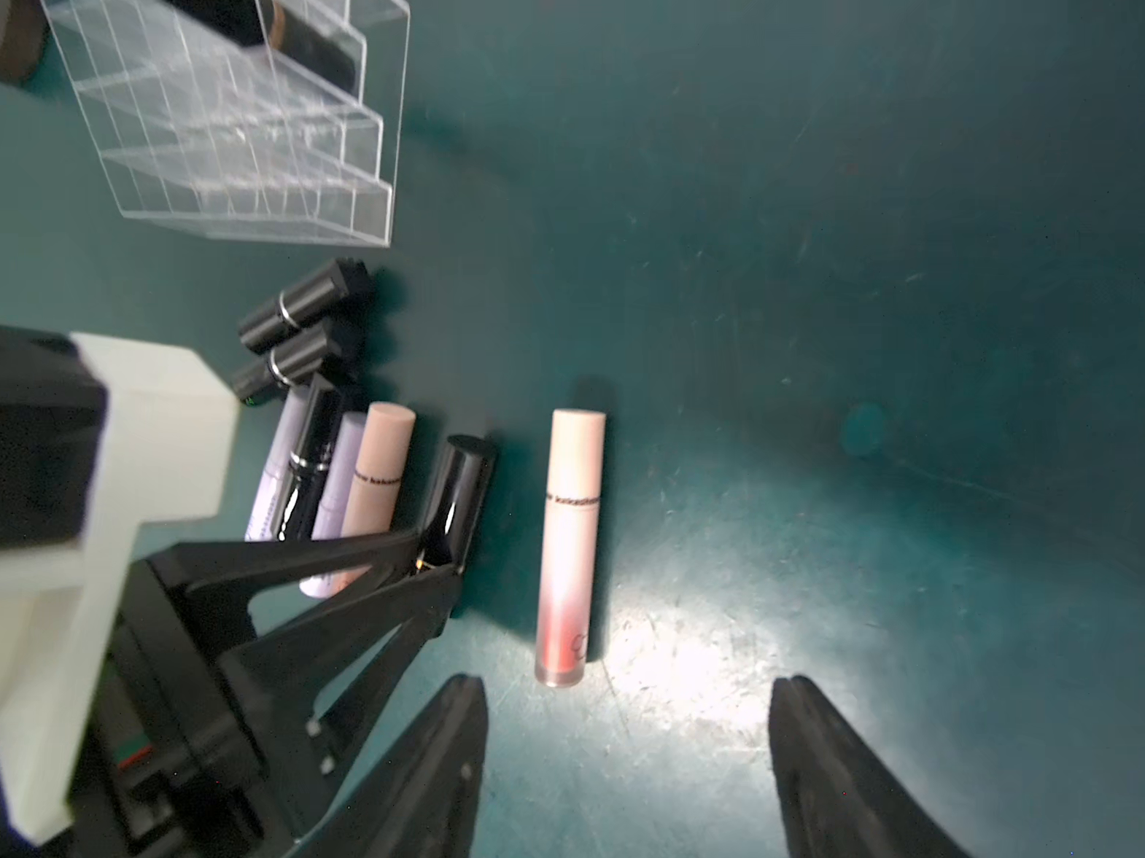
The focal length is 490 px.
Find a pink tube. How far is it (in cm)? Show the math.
Position in the image: (580, 426)
Edges: (559, 687), (579, 410)
Size in pixels = √((579 − 559)² + (687 − 410)²) = 278 px
Real size ≈ 9.4 cm
Depth = focal length × real size ÷ size in pixels = 490 × 9.4 ÷ 278 = 16.6 cm
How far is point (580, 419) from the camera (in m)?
0.175
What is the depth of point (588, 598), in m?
0.181
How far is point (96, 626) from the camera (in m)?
0.091
